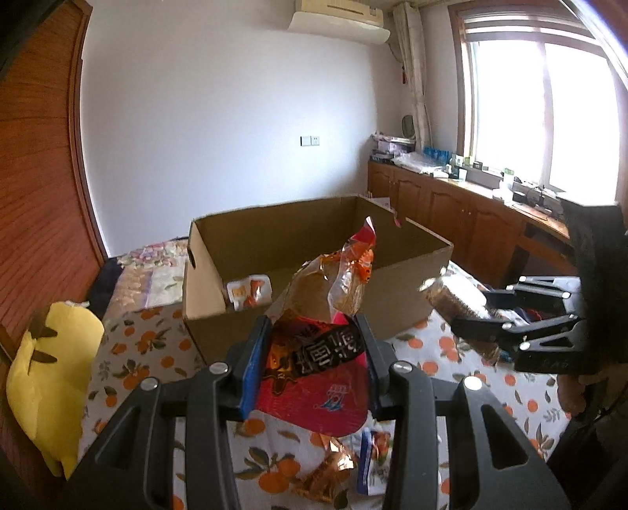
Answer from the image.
distance point <452, 130> and point <316, 464>
Use feet. Round it. Tell me briefly.
Somewhere around 7ft.
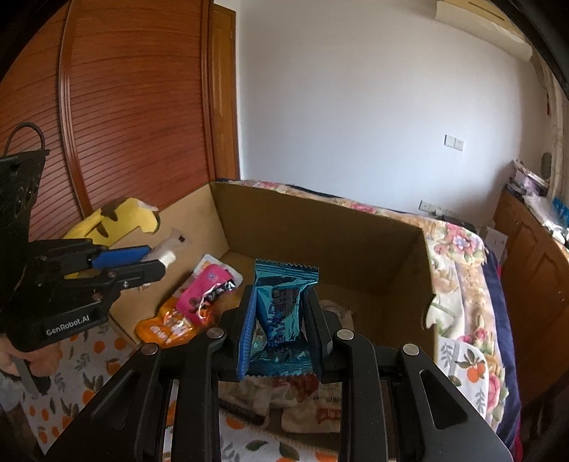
distance point <363, 392> and point <291, 108>
Use feet. Round it. Tell me briefly.
Somewhere around 7ft.
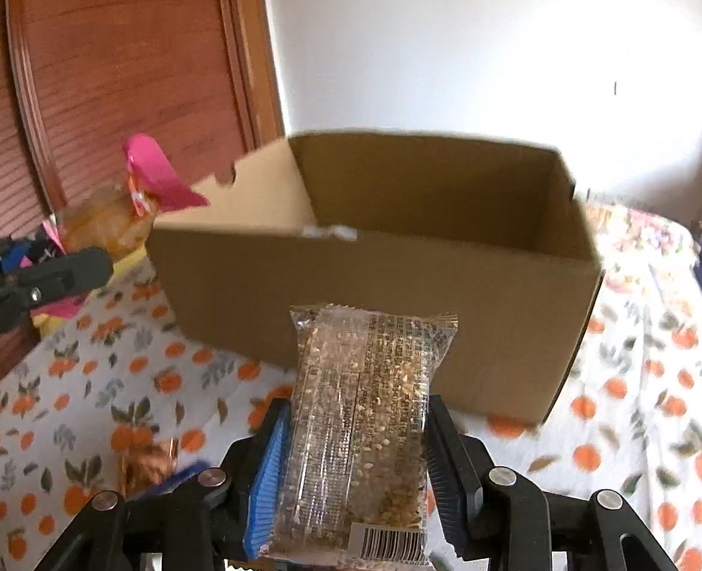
distance point <123, 94> and point <511, 337>
Use feet. Round it. Tell me briefly.
Somewhere around 3ft.
